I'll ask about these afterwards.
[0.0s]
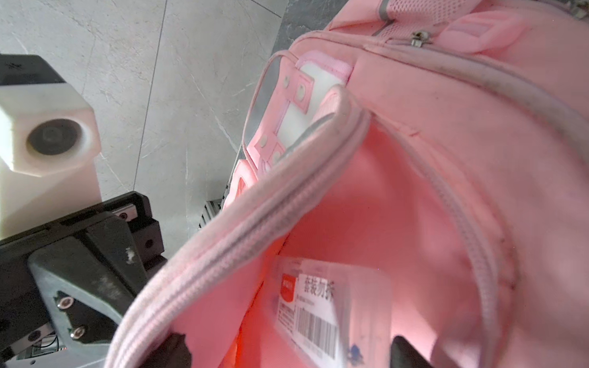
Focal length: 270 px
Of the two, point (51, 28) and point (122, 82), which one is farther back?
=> point (122, 82)
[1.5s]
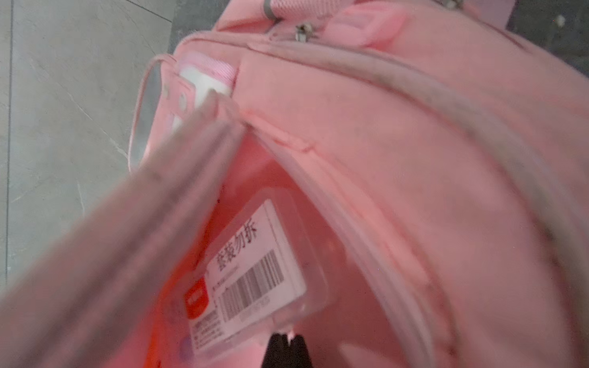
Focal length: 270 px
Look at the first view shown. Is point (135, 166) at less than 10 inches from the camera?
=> no
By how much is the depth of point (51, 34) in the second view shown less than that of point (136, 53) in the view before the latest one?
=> 3.2 inches
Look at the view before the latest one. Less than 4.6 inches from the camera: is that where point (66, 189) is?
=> no
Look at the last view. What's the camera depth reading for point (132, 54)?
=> 19.0 inches
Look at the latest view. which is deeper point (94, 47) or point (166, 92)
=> point (94, 47)
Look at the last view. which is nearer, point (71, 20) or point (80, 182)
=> point (71, 20)
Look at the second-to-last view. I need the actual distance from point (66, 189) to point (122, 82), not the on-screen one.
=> 17.1 inches
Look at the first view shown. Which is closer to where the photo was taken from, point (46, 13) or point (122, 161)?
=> point (46, 13)
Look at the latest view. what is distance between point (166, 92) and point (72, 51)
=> 13.4 inches
